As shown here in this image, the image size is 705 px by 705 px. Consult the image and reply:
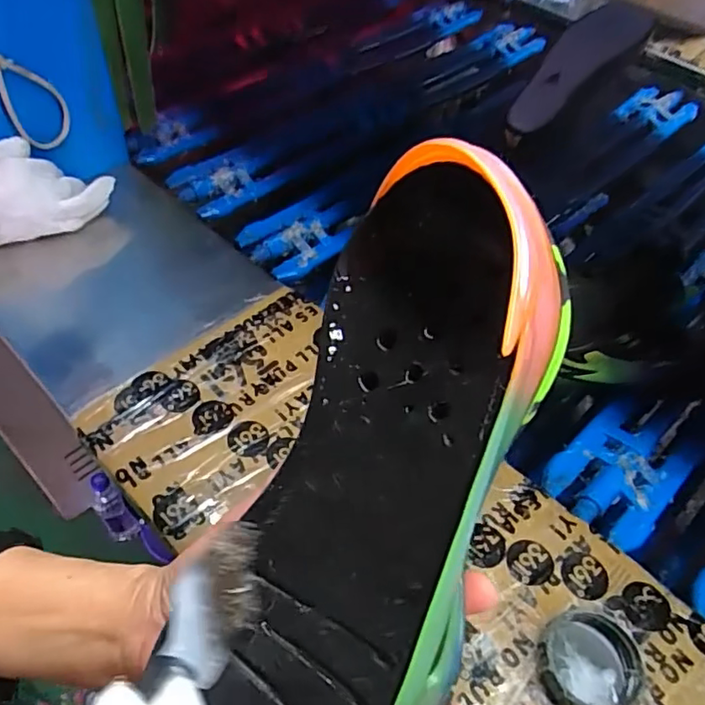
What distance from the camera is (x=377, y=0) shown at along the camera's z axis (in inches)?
46.63

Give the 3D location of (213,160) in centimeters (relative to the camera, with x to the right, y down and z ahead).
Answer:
(-18.3, -25.1, 77.1)

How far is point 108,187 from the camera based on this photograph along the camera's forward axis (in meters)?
0.620

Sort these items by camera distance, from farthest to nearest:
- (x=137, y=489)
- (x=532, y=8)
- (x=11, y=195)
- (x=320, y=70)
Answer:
1. (x=532, y=8)
2. (x=320, y=70)
3. (x=11, y=195)
4. (x=137, y=489)

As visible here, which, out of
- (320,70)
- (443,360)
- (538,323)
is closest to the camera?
(538,323)

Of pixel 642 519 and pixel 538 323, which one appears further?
pixel 642 519

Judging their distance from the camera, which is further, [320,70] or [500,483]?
[320,70]

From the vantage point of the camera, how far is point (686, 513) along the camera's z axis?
71.7cm

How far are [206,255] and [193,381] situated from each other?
0.174 m

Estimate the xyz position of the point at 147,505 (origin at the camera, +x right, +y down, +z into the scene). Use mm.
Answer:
(-157, 117, 432)

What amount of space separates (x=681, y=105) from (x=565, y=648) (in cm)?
90.2

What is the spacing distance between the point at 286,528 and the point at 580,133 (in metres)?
0.794

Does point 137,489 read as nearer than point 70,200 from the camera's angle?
Yes

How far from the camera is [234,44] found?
96.9 cm

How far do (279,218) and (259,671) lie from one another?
563 millimetres

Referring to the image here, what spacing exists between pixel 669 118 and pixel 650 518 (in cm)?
68.2

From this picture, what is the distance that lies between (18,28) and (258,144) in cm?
29.1

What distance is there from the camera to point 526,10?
1097 millimetres

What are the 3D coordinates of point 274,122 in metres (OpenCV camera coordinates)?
(-0.108, -0.315, 0.814)

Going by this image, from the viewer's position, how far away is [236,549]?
0.231 m

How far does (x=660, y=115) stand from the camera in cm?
92.2

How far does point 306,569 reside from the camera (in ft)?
0.740

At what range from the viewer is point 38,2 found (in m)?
0.615
